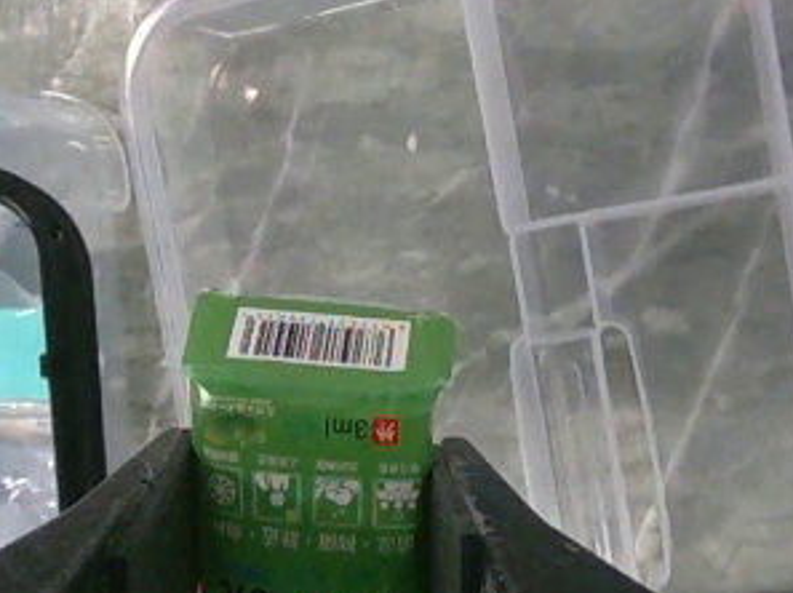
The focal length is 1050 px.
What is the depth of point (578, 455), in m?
0.212
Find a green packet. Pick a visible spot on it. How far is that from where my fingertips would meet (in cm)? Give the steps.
Where the fingertips would meet: pixel (334, 445), depth ≈ 14.9 cm
Green packet: pixel (316, 393), depth ≈ 13.0 cm
Forward = object depth - fingertip depth = 13.0 - 14.9 = -1.9 cm
Right of the fingertips ≈ -0.2 cm
Down from the fingertips ≈ -0.8 cm
Straight-line distance = √(forward² + right² + down²) = √((-1.9)² + (-0.2)² + (-0.8)²) = 2.1 cm
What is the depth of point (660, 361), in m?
0.206
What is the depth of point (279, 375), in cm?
13.0
